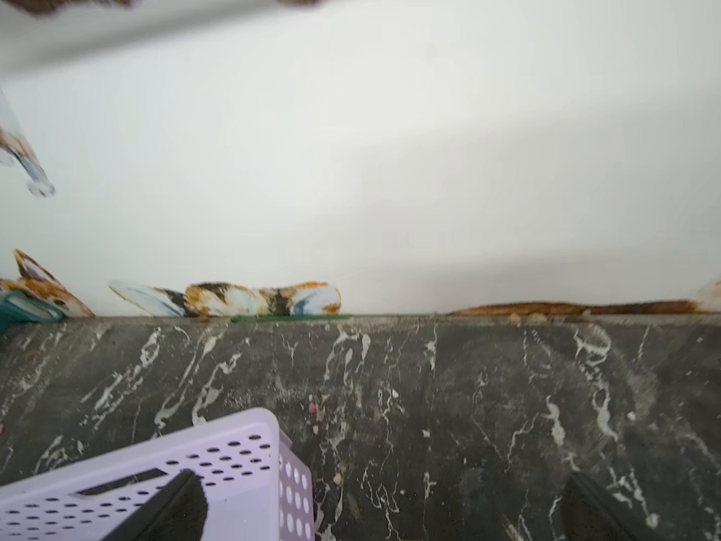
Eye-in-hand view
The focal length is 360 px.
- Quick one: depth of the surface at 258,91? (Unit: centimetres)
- 25 centimetres
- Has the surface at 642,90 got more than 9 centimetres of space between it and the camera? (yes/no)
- yes
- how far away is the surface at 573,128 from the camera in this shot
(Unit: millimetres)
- 223 millimetres
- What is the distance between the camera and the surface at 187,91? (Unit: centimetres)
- 27 centimetres
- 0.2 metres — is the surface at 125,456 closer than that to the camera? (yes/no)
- no
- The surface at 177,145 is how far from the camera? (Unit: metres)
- 0.30 metres
